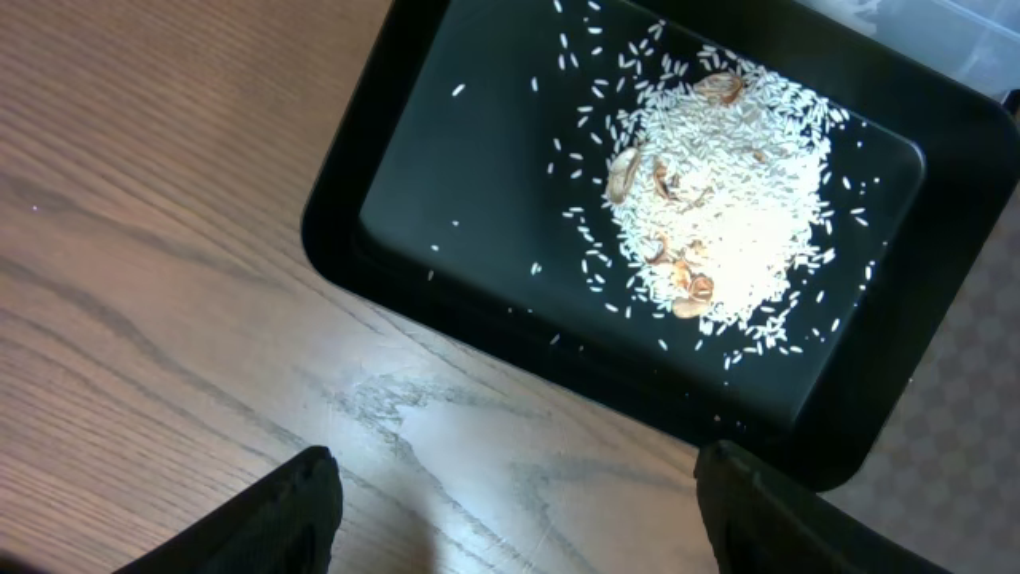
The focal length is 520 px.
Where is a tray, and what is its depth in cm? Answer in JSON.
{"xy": [432, 209], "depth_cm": 25.4}
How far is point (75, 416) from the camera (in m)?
0.27
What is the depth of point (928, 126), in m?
0.24
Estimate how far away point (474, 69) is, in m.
0.25
